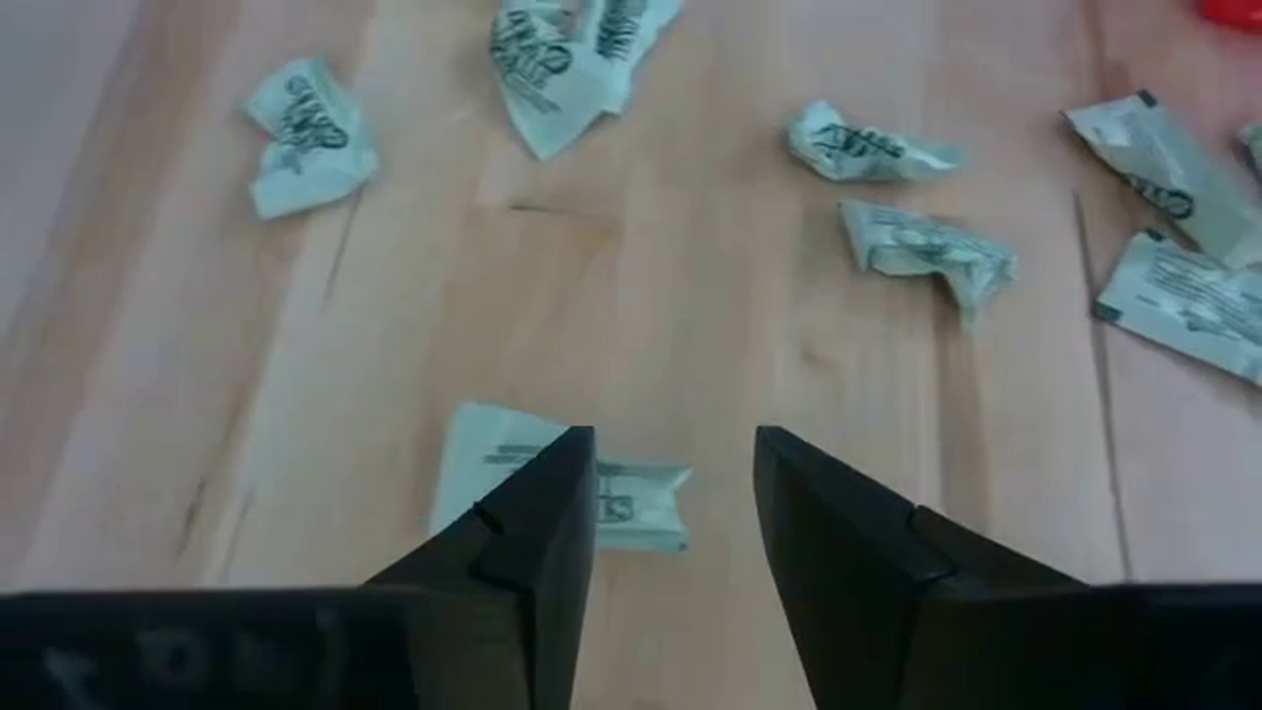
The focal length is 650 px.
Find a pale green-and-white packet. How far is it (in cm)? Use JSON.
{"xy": [910, 245], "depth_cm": 16.7}
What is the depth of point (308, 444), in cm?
16.2
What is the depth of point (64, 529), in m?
0.15
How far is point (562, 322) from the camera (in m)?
0.17
